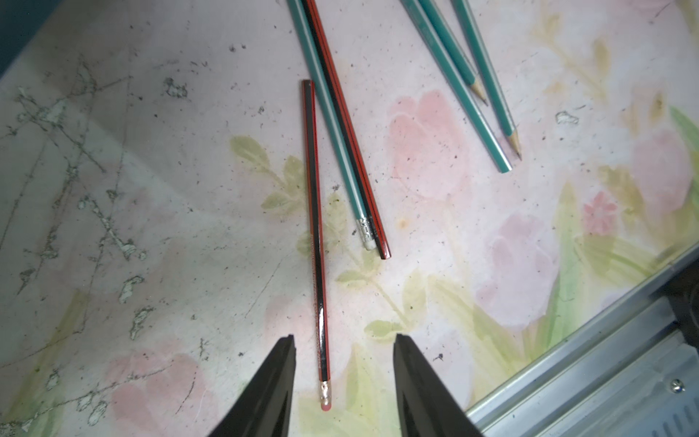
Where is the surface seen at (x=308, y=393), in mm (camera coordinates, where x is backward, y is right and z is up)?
(-161, -24, -111)

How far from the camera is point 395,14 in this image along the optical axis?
15.1 centimetres

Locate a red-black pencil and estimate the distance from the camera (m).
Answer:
[315, 227], 0.151 m

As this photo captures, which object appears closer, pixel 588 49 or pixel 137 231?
pixel 137 231

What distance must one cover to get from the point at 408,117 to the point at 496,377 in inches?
7.26

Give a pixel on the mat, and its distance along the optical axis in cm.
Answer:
(151, 227), 14.3 cm

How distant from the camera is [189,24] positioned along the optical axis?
13.8 cm

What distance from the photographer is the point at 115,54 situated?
0.440 ft

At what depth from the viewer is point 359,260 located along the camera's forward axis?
15.9 cm

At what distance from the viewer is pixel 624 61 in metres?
0.174

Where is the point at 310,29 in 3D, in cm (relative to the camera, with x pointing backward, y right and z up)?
(-14.3, -2.0, 10.0)

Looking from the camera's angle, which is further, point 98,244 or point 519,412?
point 519,412

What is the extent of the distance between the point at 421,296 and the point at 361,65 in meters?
0.145

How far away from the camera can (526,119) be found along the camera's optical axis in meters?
0.167

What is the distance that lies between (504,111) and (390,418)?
208 millimetres

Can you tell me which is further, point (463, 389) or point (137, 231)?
point (463, 389)

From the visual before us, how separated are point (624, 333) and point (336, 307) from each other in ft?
0.735

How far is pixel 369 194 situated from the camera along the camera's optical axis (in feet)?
0.495

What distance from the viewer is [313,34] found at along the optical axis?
0.142 meters
